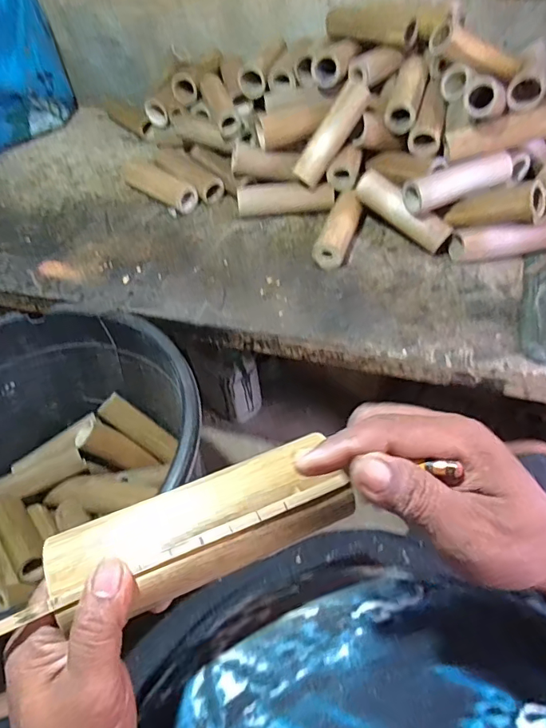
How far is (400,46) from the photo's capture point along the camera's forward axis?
34.15 inches

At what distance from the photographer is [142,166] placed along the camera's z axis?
1.000 meters

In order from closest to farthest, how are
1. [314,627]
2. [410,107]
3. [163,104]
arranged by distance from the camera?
[314,627] < [410,107] < [163,104]

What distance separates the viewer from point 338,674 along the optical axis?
0.871ft

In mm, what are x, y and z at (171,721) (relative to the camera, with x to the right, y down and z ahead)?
(-60, 212, 281)

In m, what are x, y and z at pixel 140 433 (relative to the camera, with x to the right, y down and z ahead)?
(-0.263, 0.138, 0.936)

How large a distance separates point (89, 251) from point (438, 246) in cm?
62.8

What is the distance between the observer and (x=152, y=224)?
0.934 metres

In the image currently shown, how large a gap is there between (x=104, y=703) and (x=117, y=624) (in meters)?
0.033

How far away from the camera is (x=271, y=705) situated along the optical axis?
26.0cm

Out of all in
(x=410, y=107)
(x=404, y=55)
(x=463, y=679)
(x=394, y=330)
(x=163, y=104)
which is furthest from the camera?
(x=163, y=104)

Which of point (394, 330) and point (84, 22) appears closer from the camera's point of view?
point (394, 330)

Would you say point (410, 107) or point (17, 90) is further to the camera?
point (17, 90)

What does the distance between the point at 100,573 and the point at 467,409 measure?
1.047 m

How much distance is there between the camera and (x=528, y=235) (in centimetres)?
78.8

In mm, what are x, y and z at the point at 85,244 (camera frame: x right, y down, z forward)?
(-356, -226, 895)

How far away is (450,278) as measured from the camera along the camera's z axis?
790mm

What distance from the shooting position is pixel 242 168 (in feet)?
2.995

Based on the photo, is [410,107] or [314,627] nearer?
[314,627]

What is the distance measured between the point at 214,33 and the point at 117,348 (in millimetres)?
764

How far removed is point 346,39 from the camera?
0.922 m

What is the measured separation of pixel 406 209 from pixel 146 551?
72.6 cm

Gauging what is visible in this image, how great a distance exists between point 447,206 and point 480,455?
2.372ft
